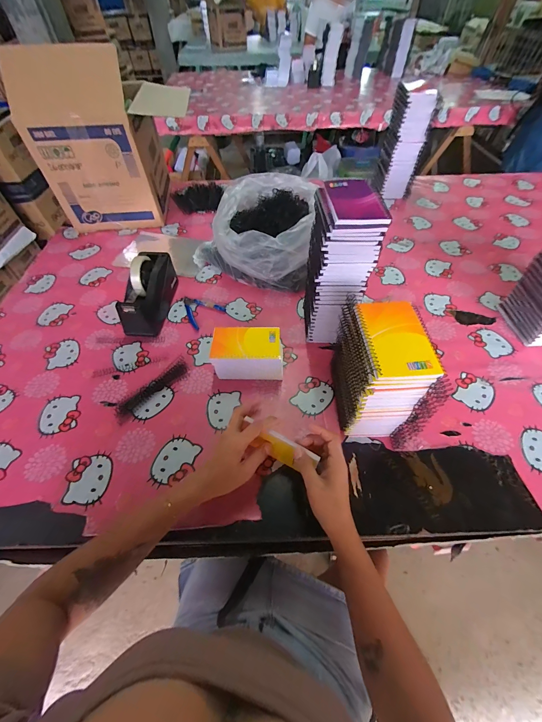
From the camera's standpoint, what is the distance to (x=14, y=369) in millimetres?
632

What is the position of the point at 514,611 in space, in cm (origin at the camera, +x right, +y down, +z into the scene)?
(90.5, 93.0, 106.8)

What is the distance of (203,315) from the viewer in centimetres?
70.5

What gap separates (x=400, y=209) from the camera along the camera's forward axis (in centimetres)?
100.1

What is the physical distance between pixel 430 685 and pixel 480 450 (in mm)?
334

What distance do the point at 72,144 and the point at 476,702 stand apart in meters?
2.107

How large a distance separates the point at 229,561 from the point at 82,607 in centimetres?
28.4

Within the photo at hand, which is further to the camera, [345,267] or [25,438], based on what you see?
[25,438]

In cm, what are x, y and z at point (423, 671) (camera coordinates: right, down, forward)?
(16.5, 33.6, 31.0)

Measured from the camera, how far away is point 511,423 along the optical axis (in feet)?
1.751

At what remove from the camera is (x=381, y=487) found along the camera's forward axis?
18.52 inches

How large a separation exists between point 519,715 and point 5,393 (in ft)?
5.872

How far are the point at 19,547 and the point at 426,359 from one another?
0.659 m

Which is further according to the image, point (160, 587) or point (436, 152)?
point (436, 152)

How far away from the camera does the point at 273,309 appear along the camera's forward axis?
2.358 feet

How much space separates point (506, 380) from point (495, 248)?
19.97 inches

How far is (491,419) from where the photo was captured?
53.8 centimetres

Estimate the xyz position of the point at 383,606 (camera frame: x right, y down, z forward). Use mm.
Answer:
(135, 293, 343)

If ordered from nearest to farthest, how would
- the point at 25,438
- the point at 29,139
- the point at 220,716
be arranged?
the point at 220,716 < the point at 25,438 < the point at 29,139

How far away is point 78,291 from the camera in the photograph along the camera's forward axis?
0.783m

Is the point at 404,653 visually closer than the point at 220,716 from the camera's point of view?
No

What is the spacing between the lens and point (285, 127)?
5.944ft

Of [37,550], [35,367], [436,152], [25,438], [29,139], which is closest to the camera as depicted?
[37,550]
